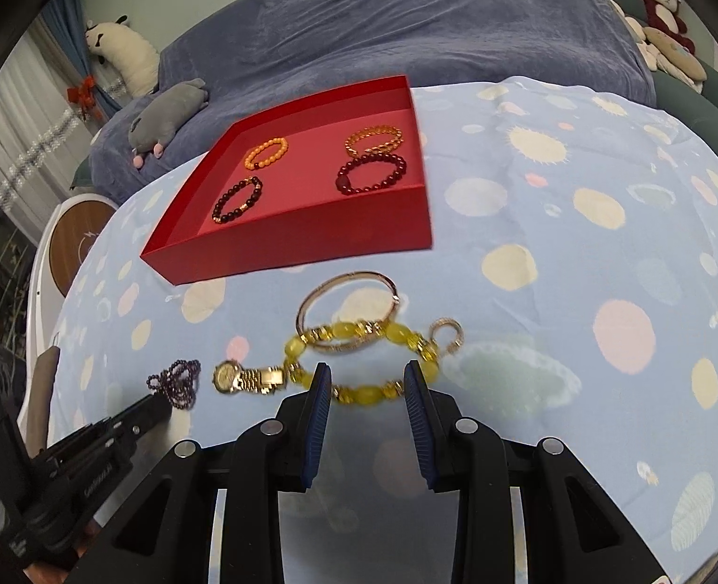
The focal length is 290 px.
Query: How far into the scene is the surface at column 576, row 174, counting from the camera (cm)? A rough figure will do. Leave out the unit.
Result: 18
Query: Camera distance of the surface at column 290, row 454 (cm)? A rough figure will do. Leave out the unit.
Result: 7
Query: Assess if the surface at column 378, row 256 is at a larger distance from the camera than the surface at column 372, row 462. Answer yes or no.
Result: yes
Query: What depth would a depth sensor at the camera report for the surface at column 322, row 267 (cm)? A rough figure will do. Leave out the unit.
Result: 20
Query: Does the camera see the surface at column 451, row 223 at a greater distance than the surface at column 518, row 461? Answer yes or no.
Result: yes
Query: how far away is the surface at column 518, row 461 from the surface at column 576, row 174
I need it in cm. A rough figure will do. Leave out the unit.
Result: 24
